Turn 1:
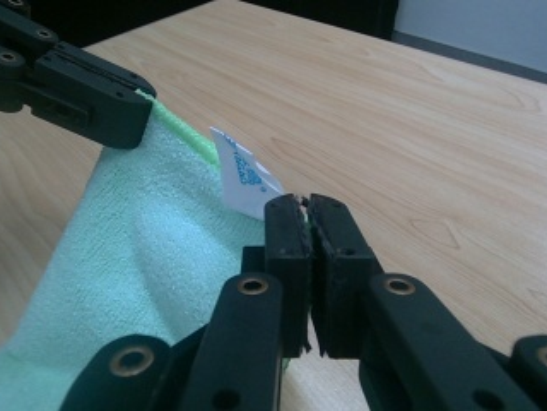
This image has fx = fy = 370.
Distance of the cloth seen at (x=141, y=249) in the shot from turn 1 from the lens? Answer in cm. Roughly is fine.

15 cm

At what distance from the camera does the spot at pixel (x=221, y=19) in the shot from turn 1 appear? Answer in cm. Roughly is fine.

50 cm

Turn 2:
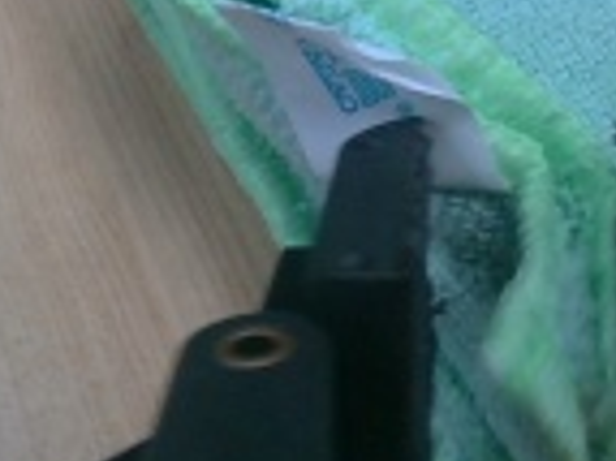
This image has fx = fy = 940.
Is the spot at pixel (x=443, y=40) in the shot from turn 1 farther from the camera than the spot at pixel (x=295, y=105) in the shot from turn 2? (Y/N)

Y

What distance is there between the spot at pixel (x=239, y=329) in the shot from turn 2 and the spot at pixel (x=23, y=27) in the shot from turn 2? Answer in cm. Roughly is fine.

13 cm

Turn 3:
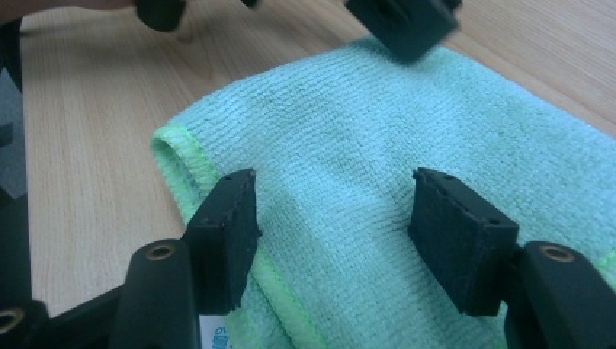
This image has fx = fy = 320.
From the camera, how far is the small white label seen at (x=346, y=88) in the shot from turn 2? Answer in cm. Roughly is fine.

10 cm

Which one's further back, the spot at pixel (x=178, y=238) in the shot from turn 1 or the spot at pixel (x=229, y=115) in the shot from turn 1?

The spot at pixel (x=229, y=115) in the shot from turn 1

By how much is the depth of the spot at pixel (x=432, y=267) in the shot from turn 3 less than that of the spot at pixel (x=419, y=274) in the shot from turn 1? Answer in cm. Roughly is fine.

12 cm

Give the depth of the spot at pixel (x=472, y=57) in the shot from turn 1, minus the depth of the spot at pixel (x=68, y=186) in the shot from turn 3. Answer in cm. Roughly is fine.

148 cm

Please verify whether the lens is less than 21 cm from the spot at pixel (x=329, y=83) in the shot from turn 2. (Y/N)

Y

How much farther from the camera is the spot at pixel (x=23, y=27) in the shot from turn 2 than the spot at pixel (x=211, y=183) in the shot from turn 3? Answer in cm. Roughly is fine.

8 cm

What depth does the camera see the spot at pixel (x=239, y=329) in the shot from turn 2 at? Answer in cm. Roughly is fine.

7 cm

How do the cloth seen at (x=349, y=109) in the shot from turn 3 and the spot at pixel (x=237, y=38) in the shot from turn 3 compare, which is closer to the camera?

The cloth seen at (x=349, y=109) in the shot from turn 3

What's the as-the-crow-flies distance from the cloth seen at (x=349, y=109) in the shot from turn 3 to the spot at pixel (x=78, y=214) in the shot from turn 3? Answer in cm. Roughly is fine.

12 cm

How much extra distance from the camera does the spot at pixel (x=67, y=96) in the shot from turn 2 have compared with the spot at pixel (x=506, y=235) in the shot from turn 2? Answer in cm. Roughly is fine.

7 cm

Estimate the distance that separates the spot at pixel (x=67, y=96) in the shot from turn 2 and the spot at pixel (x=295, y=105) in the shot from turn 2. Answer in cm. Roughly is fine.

7 cm

